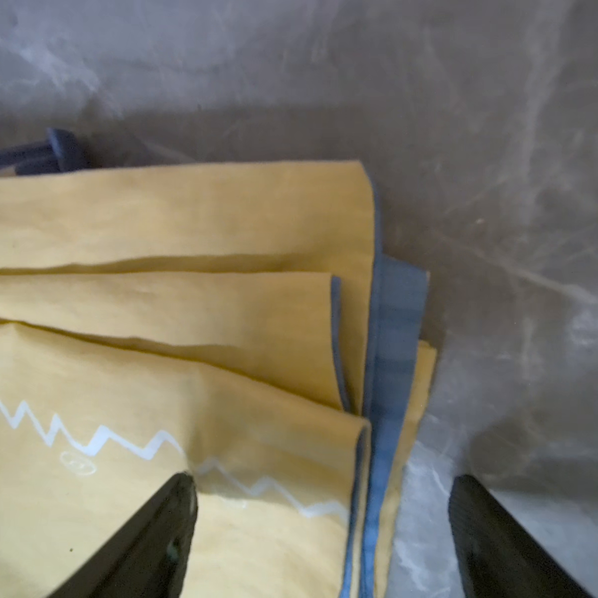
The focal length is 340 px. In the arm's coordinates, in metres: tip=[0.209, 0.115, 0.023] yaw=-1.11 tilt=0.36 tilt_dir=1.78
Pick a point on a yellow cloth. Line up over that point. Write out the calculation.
Yellow cloth: pixel (88, 352)
Going straight down, the gripper lands at: (316, 492)
Error right in the image ≈ -0.064 m
Error up in the image ≈ 0.034 m
Image right, in the arm's axes = (cos(yaw), sin(yaw)) = (cos(-1.11), sin(-1.11)) = (0.445, -0.896)
Image up, in the arm's axes = (-sin(yaw), cos(yaw)) = (0.896, 0.445)
Move = error right × image right + error up × image up = -0.064 × (0.445, -0.896) + 0.034 × (0.896, 0.445) = (0.002, 0.072) m
New position = tip + move = (0.209, 0.115) + (0.002, 0.072) = (0.211, 0.187) m
Distance to move = √(0.002² + 0.072²) = 0.072 m
Lined up to begin with (within 0.02 m)? 0.072 ≥ 0.02, so no
